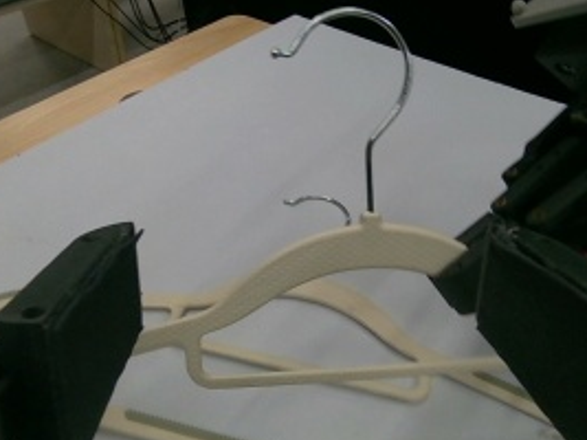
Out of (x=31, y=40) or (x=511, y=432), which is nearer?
(x=511, y=432)

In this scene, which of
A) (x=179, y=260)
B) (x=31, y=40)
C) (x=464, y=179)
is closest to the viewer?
(x=179, y=260)

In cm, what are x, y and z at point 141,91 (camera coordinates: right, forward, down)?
(-16.6, 50.8, -14.0)

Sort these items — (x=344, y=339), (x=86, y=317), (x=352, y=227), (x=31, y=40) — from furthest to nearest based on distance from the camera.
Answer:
1. (x=31, y=40)
2. (x=344, y=339)
3. (x=352, y=227)
4. (x=86, y=317)

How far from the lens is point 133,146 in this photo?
407 millimetres

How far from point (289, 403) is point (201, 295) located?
8.5cm

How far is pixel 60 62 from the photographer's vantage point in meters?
1.709

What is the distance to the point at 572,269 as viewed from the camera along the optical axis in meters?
0.080

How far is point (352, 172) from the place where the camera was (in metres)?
0.403

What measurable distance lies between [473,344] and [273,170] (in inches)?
7.88

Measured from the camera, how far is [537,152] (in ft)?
0.762

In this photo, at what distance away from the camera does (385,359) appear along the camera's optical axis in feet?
0.916

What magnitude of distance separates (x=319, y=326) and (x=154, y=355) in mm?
99

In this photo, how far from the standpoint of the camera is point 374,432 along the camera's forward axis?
0.249 m

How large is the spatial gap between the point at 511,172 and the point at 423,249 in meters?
0.072

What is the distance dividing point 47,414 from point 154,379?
8.08 inches

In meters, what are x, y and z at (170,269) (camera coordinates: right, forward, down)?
(-0.083, 0.315, 0.033)

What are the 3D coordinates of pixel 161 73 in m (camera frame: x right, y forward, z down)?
(-0.152, 0.539, -0.169)

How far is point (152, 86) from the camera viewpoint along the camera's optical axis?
0.478m

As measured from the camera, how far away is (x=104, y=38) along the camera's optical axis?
5.206ft

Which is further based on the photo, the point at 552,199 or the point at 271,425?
the point at 271,425

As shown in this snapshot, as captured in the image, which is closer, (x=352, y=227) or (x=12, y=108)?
(x=352, y=227)

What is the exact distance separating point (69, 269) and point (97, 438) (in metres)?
0.195
